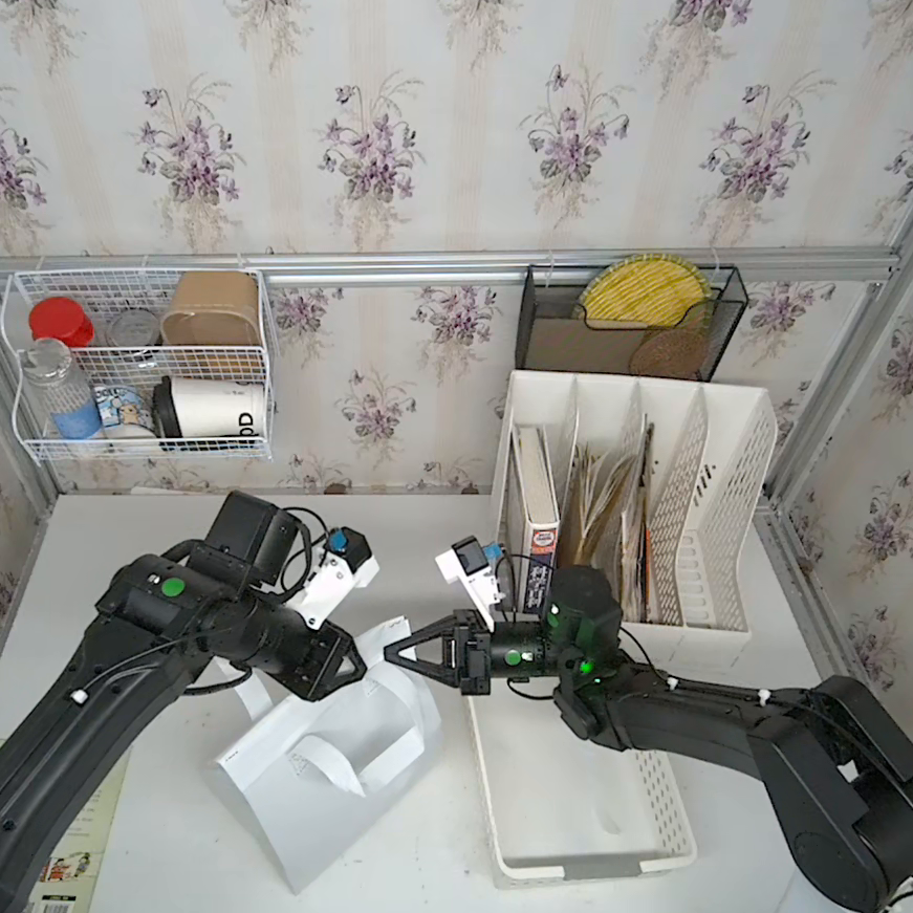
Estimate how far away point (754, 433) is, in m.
0.998
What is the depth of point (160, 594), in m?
0.511
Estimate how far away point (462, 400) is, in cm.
114.7
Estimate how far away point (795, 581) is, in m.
1.144
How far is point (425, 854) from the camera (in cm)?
86.9
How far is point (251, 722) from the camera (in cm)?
70.4
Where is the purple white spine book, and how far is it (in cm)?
(535, 471), 90.8 cm
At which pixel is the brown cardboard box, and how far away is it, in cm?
(213, 307), 88.9 cm
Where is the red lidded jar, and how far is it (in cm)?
(51, 319), 92.8 cm
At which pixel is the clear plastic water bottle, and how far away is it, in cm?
(64, 400), 92.7 cm
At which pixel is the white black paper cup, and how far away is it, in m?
(204, 407), 0.941 m
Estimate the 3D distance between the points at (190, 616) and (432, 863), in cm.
50.2
